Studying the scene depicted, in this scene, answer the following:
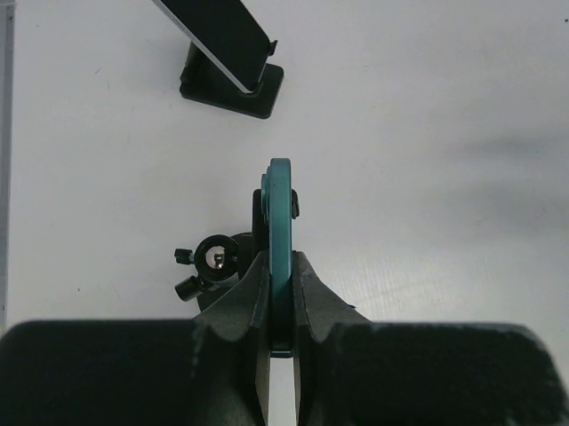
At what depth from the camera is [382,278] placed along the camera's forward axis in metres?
0.368

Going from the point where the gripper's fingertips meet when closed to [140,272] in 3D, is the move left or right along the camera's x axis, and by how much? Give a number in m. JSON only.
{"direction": "left", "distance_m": 0.154}

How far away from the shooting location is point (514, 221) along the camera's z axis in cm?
38.2

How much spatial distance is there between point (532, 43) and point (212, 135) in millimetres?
416

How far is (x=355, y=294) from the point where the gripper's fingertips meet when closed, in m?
0.235

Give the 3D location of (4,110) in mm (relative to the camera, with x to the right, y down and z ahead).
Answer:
(-344, -132, 422)

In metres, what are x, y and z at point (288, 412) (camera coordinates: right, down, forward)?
(0.002, 0.189, 0.338)

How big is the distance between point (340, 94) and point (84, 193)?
12.48 inches

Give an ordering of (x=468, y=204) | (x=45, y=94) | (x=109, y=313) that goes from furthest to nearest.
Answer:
(x=45, y=94) > (x=468, y=204) > (x=109, y=313)

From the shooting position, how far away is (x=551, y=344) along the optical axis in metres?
0.352

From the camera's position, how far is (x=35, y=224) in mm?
382

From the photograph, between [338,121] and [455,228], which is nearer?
[455,228]

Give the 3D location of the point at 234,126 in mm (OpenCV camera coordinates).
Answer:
(-62, -108, 409)

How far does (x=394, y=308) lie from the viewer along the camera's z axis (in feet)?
1.184

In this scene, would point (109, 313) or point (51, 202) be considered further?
point (51, 202)

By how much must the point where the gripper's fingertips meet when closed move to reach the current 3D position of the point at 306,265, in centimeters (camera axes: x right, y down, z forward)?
(0.9, -0.1, -2.7)

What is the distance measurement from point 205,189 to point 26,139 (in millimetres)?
225

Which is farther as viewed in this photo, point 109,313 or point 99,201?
point 99,201

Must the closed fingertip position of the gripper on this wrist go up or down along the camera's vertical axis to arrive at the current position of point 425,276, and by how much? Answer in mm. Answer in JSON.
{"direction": "down", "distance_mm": 44}

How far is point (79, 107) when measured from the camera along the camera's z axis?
415mm

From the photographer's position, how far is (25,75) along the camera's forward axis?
426 mm

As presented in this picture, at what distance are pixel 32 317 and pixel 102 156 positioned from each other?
187 millimetres

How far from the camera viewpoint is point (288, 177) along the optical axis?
0.124 m

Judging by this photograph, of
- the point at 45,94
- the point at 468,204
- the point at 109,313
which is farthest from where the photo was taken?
the point at 45,94

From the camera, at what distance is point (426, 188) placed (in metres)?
0.391

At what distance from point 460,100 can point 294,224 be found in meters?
0.252

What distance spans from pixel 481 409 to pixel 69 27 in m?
0.572
